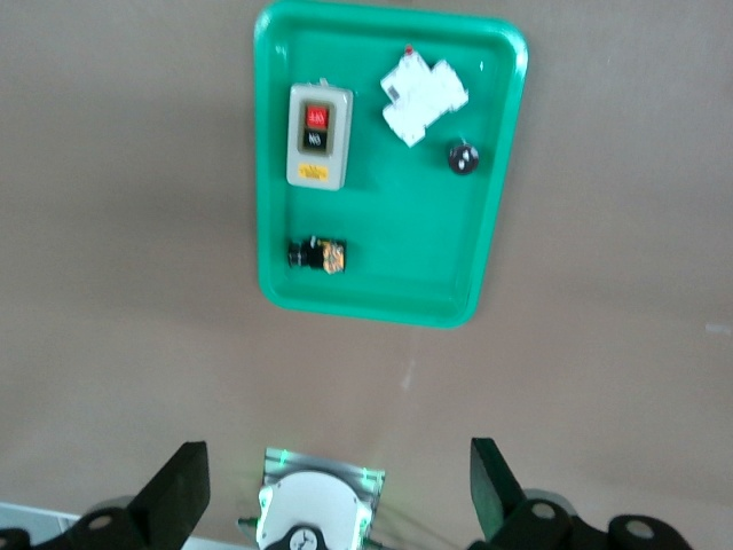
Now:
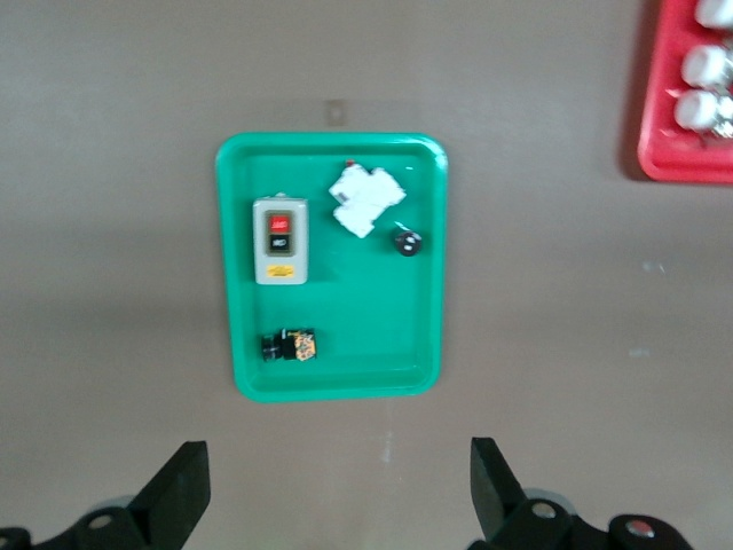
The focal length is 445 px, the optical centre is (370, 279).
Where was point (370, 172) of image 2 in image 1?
[431, 65]
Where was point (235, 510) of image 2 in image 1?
[252, 403]
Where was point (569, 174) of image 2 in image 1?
[689, 96]
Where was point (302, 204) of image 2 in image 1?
[345, 96]
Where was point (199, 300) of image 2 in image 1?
[229, 193]
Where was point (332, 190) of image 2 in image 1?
[384, 83]
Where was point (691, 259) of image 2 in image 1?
out of view
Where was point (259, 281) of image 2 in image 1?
[289, 180]
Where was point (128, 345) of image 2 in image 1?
[158, 229]
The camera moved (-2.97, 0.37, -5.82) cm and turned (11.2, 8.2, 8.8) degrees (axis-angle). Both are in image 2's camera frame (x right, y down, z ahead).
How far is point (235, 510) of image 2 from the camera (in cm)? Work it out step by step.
Same point in image 1: (252, 403)
Lens distortion: small
Corrected for the turn = (252, 403) rotated by (-11.2, -8.2, -8.8) degrees = (198, 537)
Disparity in x = 198 − 235 = -37 px
Pixels from centre = 198 − 370 = -172 px
Depth = (focal length × move right − pixels from centre × move ahead) ÷ disparity = (445 × (-2.97) − (-172) × (-5.82)) ÷ (-37) = (-1321.65 − 1001.04) ÷ (-37) = -2322.69 ÷ (-37) = 62.8 cm
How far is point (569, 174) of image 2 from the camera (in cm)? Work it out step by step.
Same point in image 1: (689, 96)
Lens distortion: small
Corrected for the turn = (689, 96) rotated by (-11.2, -8.2, -8.8) degrees = (565, 166)
Disparity in y = 166 − 174 = -8 px, too small to triangulate
Depth ≈ 56.6 cm
